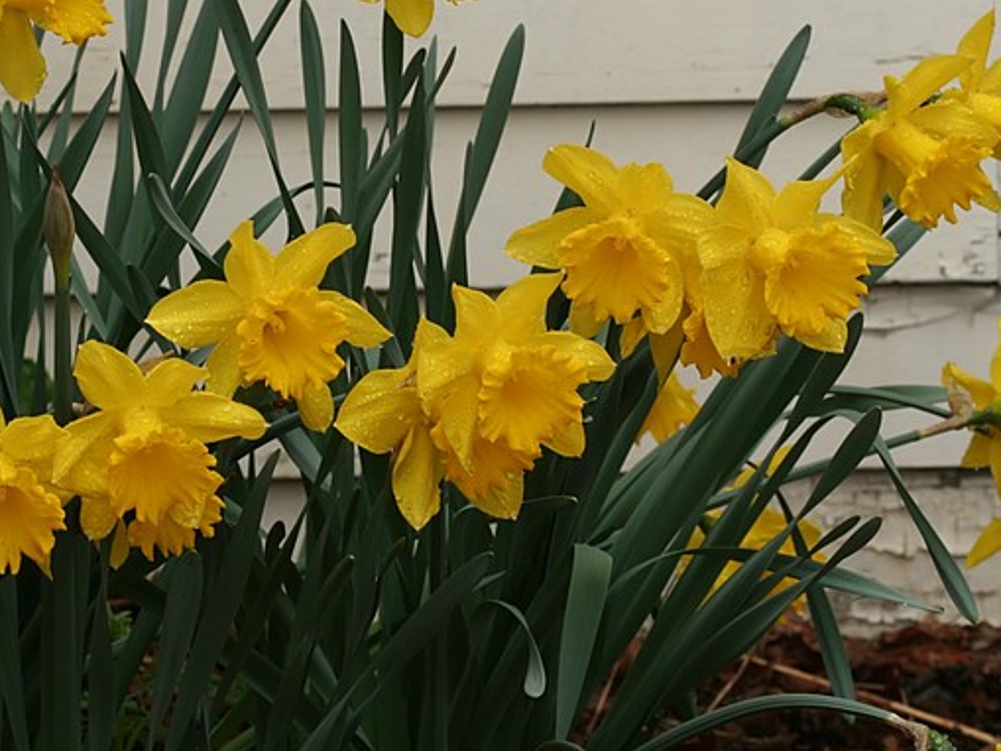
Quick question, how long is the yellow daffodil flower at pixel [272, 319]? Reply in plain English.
Somewhere around 95 mm.

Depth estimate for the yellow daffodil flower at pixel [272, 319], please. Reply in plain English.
1084 mm.

